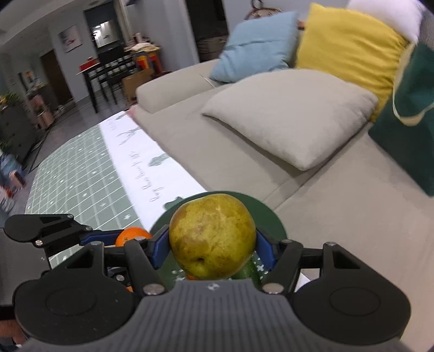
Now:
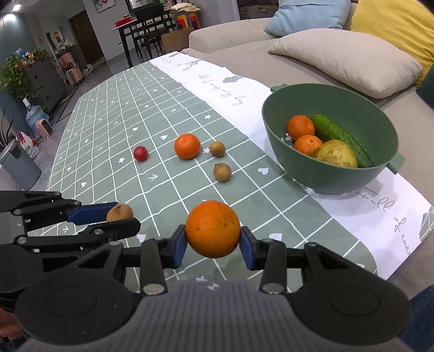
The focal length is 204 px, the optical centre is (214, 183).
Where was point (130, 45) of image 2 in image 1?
[95, 87]
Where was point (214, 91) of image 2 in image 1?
[138, 179]
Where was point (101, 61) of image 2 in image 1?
[71, 101]
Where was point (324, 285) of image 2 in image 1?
on the gripper
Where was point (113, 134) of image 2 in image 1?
hidden
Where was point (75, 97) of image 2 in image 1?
[46, 144]
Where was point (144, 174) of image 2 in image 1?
hidden
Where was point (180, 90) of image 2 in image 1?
[112, 175]
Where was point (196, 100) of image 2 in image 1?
[122, 192]
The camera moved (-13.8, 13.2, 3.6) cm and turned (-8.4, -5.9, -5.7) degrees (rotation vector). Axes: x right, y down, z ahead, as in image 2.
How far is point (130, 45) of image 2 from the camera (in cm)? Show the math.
In image 1: (95, 87)
Lens distortion: too large to triangulate
Depth ≈ 320.9 cm
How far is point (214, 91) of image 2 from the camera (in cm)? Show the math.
In image 1: (138, 179)
Lens distortion: too large to triangulate
Depth ≈ 47.8 cm
